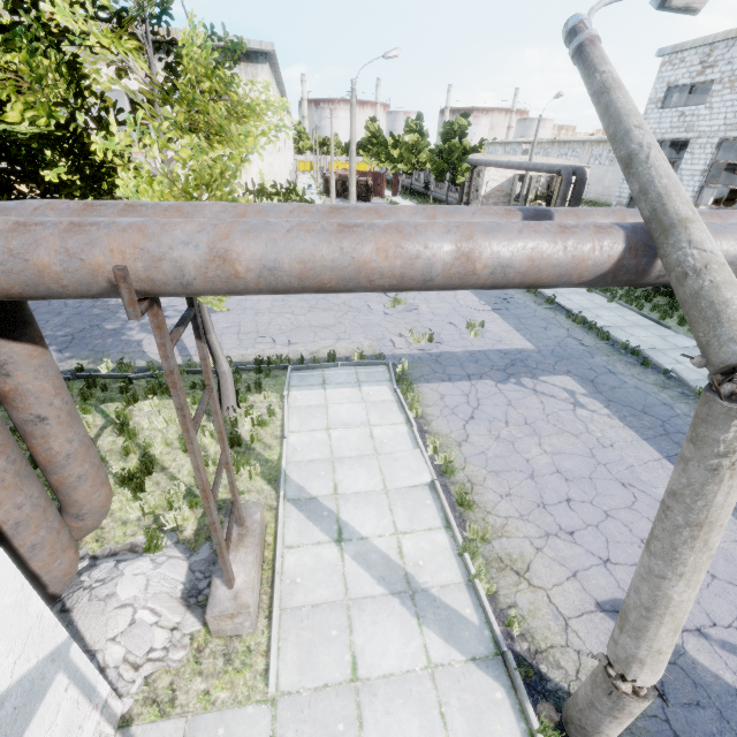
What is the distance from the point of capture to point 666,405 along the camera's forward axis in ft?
33.7

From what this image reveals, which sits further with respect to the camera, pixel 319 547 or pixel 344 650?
pixel 319 547

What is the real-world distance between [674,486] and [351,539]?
193 inches

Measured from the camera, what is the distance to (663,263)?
119 inches

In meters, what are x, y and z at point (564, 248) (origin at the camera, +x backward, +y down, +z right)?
(-3.07, -1.00, 1.64)

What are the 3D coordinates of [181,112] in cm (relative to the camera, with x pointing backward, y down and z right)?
(-577, -401, -293)

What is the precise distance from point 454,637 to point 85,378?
36.9 ft

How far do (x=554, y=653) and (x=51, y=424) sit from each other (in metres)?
7.09

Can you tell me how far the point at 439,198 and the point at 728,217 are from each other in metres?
45.1

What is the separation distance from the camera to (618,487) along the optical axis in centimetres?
767

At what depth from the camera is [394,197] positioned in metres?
52.6

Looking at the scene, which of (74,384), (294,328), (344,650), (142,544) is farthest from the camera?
(294,328)

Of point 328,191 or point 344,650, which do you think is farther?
point 328,191

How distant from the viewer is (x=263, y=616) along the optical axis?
536 cm

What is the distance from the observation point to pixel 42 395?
409 cm

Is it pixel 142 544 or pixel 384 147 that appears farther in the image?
pixel 384 147

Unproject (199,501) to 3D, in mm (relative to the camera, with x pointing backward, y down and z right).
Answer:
(-6906, 2493, -3162)

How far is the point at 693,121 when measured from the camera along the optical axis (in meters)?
19.8

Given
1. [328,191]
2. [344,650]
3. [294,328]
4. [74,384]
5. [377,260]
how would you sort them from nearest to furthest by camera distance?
[377,260], [344,650], [74,384], [294,328], [328,191]

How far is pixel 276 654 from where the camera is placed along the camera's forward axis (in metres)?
4.95

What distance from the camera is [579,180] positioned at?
23.5 meters

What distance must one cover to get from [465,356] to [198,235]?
1074 cm

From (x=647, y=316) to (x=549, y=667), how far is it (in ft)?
51.6
